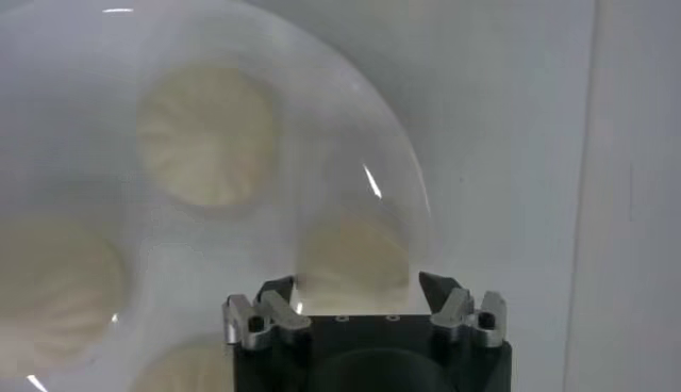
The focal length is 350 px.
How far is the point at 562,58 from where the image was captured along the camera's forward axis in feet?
1.092

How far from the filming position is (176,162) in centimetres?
21.2

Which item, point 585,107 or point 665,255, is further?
point 665,255

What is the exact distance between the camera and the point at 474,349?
0.147m

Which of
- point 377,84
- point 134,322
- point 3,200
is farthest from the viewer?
point 377,84

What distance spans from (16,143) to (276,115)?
0.137 metres

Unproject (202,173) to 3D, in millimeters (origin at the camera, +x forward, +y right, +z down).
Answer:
(218, -88, -18)

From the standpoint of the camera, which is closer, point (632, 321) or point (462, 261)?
point (462, 261)

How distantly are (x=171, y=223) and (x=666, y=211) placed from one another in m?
0.508

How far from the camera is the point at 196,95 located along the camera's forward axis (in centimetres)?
21.1

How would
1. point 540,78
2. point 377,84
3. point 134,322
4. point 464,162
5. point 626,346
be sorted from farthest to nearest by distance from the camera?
point 626,346 > point 540,78 > point 464,162 > point 377,84 > point 134,322

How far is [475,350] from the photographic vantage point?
0.146 meters

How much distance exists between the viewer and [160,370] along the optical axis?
0.214 meters

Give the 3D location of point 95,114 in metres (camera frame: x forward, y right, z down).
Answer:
(0.194, -0.139, -0.049)

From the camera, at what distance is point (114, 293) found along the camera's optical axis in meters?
0.204

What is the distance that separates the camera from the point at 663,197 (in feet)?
1.292

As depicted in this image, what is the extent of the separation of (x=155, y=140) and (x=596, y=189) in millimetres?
397

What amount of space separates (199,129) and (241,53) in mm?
52

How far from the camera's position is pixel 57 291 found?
190 mm

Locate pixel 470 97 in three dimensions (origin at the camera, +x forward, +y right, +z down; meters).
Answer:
(0.296, 0.108, -0.089)

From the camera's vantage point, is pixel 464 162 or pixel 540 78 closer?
pixel 464 162

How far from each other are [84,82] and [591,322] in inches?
18.46

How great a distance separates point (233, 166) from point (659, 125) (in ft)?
1.491
